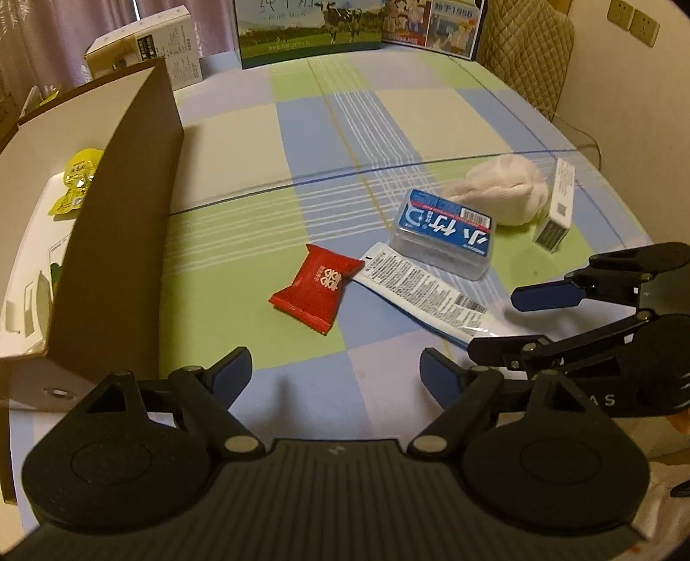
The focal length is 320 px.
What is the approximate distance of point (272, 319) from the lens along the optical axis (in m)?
0.23

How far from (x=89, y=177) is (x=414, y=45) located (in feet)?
2.10

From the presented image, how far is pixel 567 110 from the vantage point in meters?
0.75

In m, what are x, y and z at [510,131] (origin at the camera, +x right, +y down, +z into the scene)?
(0.253, -0.207, 0.392)

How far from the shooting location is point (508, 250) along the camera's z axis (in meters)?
0.27

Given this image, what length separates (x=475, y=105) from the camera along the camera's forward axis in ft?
1.39

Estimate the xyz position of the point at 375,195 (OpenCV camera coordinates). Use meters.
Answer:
(0.035, -0.075, 0.305)

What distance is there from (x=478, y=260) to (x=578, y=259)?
15.1 cm

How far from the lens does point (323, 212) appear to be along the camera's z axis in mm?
292

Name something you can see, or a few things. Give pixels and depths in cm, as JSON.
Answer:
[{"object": "brown cardboard box", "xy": [125, 242], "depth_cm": 18.6}, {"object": "red candy packet", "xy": [317, 287], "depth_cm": 22.5}]

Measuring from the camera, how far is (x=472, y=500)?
0.142 feet

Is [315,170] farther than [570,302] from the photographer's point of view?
Yes

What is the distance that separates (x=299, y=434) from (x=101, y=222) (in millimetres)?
183

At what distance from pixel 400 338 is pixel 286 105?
0.34m

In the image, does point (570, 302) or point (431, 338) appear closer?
point (570, 302)

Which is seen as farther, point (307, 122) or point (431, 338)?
point (307, 122)

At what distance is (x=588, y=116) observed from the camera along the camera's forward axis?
685 mm

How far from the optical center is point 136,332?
0.607ft
